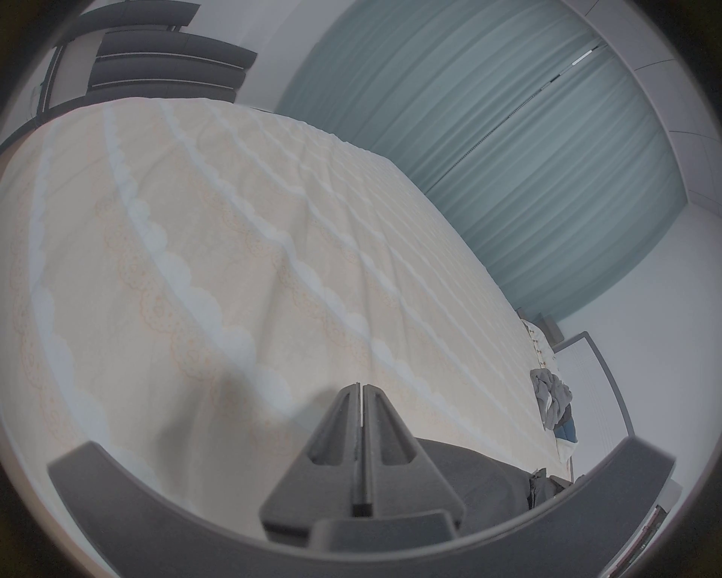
<question>From the camera, how far is the surface at (304, 377)?</question>
<answer>104 mm.</answer>
<question>Depth of the surface at (386, 290) from the viewer?</question>
<answer>206 mm.</answer>
<question>From the camera, how far is the surface at (216, 354)?</question>
<answer>78 mm.</answer>
<question>how much deeper in the frame is the surface at (453, 317) than the surface at (247, 288)</question>
<answer>187 mm.</answer>
<question>Which object lies further away from the lens, the surface at (344, 297) or the surface at (482, 145)?</question>
<answer>The surface at (482, 145).</answer>
